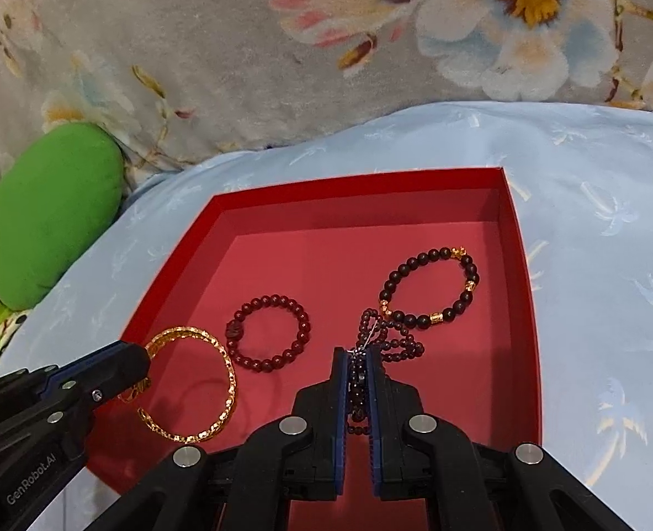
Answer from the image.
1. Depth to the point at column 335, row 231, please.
The point at column 335, row 231 appears at a camera distance of 27.9 centimeters.
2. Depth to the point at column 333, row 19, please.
The camera is separated from the point at column 333, row 19 by 29.0 centimeters.
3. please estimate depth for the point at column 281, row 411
The image puts the point at column 281, row 411 at a depth of 18.5 centimeters.
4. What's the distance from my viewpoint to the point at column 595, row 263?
The point at column 595, row 263 is at a depth of 17.6 centimeters.
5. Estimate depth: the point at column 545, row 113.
The point at column 545, row 113 appears at a camera distance of 27.2 centimeters.
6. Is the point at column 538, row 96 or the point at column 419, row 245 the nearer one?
Between the point at column 538, row 96 and the point at column 419, row 245, the lens is nearest to the point at column 419, row 245.
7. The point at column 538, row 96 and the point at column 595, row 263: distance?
The straight-line distance between the point at column 538, row 96 and the point at column 595, row 263 is 24.0 centimeters.
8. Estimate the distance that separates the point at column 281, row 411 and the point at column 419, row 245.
A straight line from the point at column 281, row 411 to the point at column 419, row 245 would be 14.7 centimeters long.
